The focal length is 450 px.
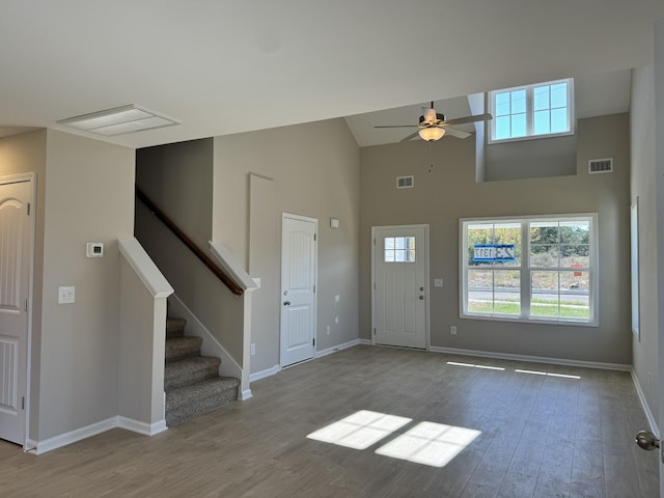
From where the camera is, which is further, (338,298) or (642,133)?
(338,298)

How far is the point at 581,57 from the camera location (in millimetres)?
2273

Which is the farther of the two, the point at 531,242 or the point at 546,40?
the point at 531,242

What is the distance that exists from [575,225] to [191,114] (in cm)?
562

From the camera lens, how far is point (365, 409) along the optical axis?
439cm

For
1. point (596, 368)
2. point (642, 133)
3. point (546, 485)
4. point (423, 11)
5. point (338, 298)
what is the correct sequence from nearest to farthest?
point (423, 11), point (546, 485), point (642, 133), point (596, 368), point (338, 298)

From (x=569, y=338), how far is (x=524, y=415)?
2.67 m

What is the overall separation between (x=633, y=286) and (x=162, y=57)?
5.59 meters

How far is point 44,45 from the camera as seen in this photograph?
2.12 metres

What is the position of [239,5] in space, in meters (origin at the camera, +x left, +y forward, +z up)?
(0.37, 1.81, 0.98)

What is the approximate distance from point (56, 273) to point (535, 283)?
6.10 metres

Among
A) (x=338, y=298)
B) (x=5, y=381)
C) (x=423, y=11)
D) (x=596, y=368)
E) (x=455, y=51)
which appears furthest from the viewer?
(x=338, y=298)

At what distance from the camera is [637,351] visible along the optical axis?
5.16 m

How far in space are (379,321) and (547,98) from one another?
177 inches

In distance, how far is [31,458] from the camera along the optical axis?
3.26m

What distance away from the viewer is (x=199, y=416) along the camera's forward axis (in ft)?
13.4

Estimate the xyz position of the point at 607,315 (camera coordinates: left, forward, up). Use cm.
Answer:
(-379, 618, -92)

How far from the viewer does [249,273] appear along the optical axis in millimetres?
5359

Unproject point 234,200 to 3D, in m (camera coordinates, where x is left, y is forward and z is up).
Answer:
(1.12, 5.19, 0.56)

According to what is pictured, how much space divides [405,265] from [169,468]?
5255mm

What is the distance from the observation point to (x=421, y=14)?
1.88 meters

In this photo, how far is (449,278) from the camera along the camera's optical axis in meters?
7.23
